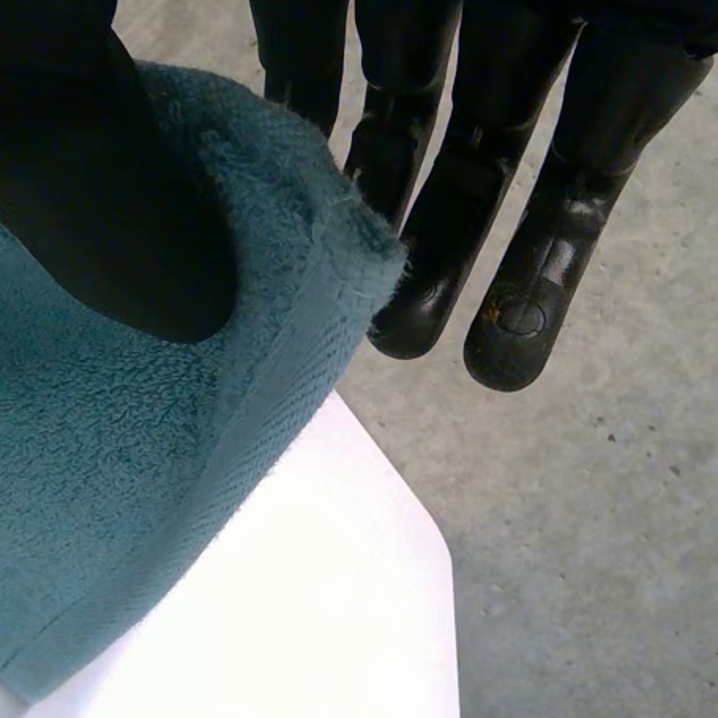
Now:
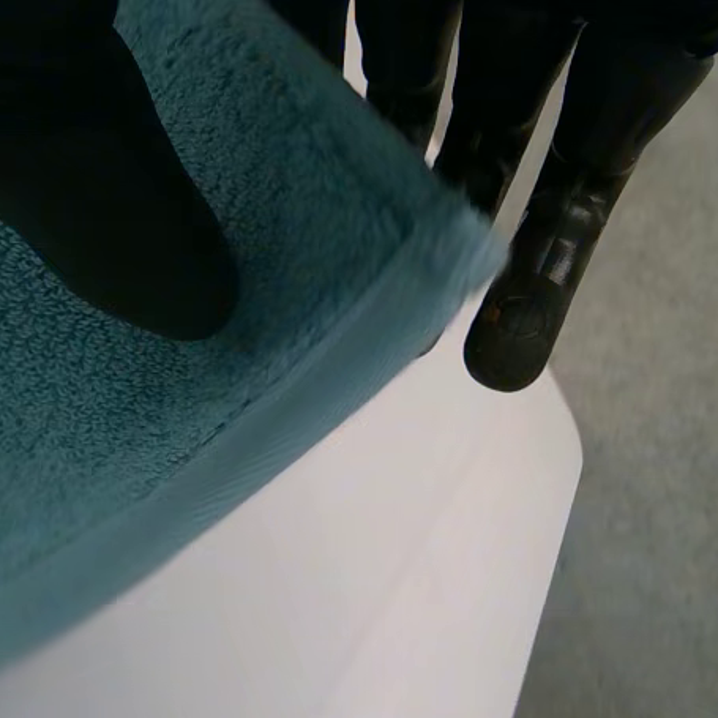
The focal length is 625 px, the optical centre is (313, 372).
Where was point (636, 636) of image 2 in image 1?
[535, 713]
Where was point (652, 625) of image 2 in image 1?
[545, 698]
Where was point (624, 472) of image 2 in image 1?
[486, 557]
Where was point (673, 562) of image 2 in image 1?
[547, 631]
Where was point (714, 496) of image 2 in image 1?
[564, 560]
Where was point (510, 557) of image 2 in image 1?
[419, 672]
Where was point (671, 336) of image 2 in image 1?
[496, 427]
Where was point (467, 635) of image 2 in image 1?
out of view
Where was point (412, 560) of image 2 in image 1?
[338, 707]
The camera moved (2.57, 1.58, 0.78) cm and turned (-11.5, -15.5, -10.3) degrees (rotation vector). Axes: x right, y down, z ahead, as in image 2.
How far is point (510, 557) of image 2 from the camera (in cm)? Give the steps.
Match in image 1: (419, 672)
Lens distortion: small
With the camera's turn undone = (419, 672) rotated by (11.5, 15.5, 10.3) degrees = (543, 574)
Disparity in x = 543 - 510 = 33 px
Pixels from centre = 543 - 313 = 230 px
Depth = (focal length * move right - pixels from centre * move ahead) / disparity = (625 * 2.57 - 230 * 0.78) / 33 = (1606.25 - 179.4) / 33 = 1426.85 / 33 = 43.2 cm
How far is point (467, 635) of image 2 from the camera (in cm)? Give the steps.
Match in image 1: out of view, so can't triangulate
Depth: about 36.5 cm
